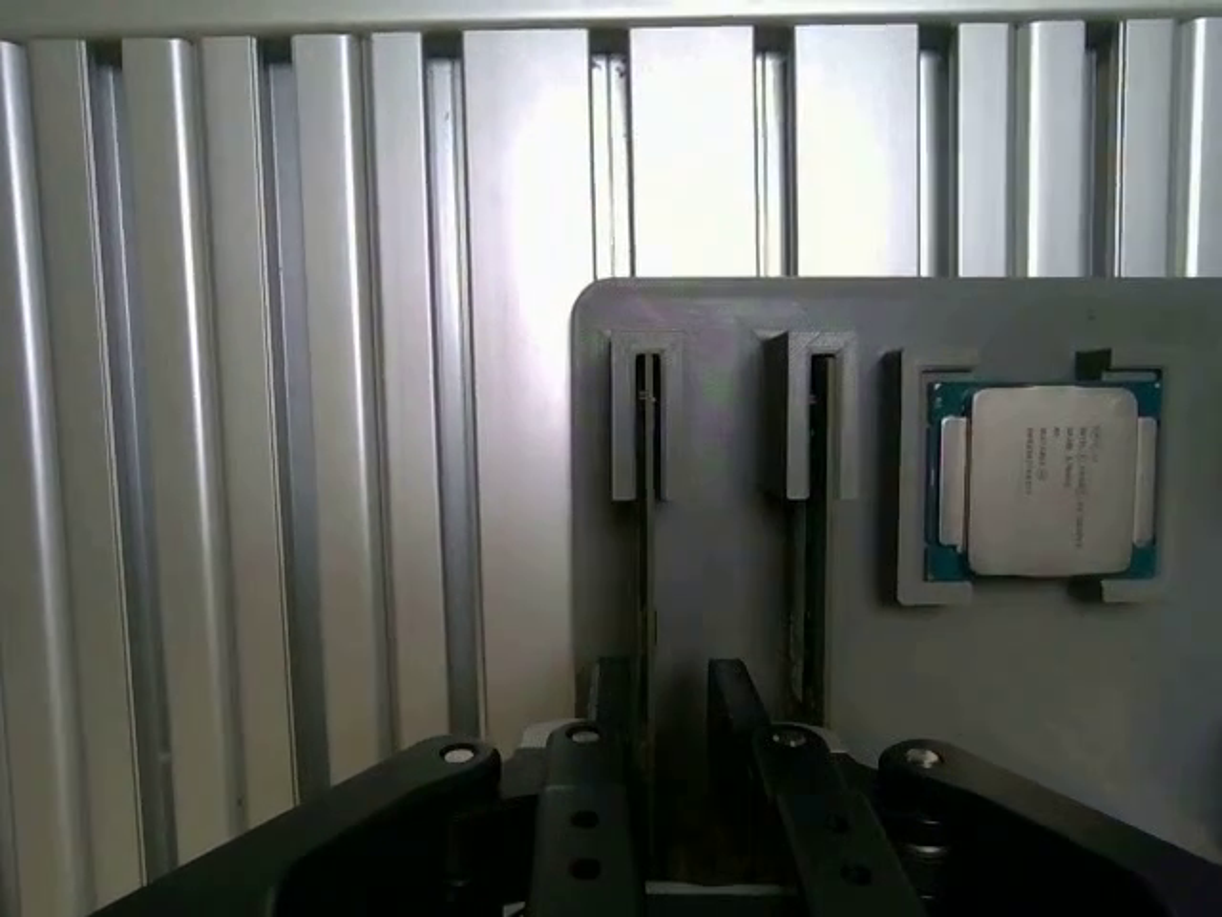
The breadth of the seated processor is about 4.9 centimeters.
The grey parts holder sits 17.7 centimeters from the camera.
